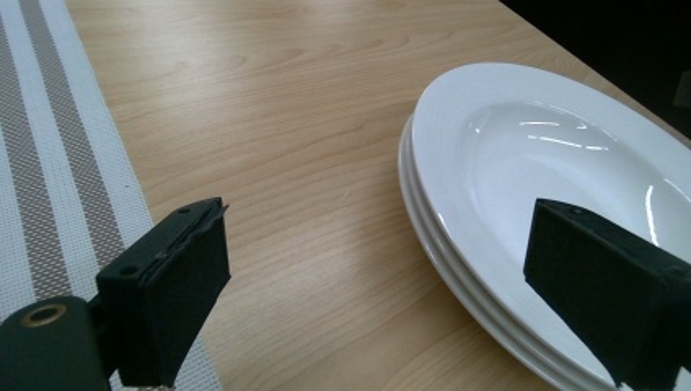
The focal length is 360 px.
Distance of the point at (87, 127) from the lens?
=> 195 millimeters.
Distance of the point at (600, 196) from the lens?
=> 232 millimeters.
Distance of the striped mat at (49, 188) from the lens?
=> 169 millimeters.
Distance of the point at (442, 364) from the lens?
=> 163 millimeters.
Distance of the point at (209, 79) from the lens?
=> 243 millimeters.
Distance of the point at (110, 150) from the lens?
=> 189 millimeters.
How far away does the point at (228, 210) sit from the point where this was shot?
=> 185 millimeters.
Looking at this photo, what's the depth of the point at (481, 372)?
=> 165 millimeters.
